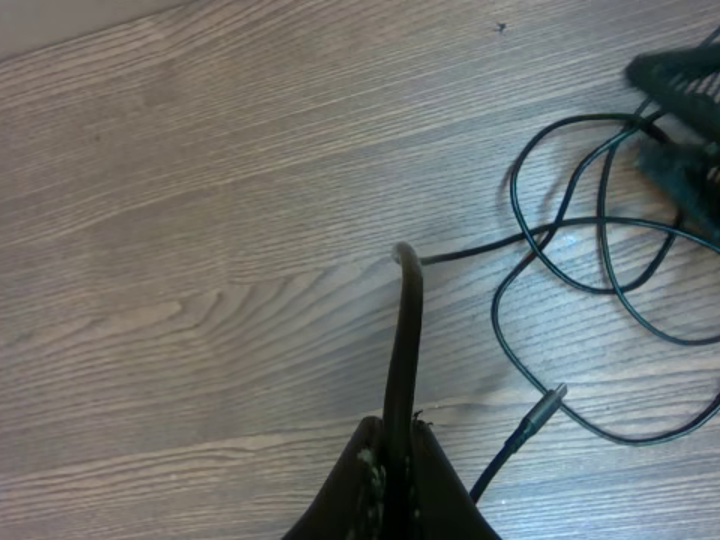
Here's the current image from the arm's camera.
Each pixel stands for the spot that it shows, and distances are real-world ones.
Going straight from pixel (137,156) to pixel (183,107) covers 0.061 m.
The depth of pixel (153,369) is 0.438 m.
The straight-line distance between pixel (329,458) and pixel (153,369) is 0.172 m.
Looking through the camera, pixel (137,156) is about 0.450 m away.
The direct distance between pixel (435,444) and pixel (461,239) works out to 0.314 m.
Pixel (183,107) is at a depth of 0.442 m.
